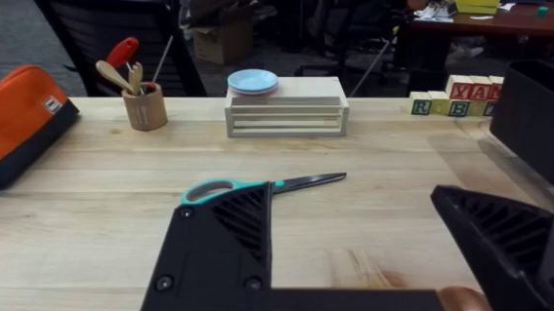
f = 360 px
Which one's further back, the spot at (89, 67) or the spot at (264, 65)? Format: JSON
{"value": "spot at (264, 65)"}
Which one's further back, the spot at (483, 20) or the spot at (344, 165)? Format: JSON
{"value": "spot at (483, 20)"}
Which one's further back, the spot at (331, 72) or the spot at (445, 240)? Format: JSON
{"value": "spot at (331, 72)"}
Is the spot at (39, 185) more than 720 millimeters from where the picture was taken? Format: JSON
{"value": false}
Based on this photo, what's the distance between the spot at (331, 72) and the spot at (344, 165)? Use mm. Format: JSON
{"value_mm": 2355}
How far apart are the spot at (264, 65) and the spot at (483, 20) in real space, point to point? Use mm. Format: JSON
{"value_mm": 1941}
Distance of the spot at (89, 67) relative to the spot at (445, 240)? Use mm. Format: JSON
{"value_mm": 1079}
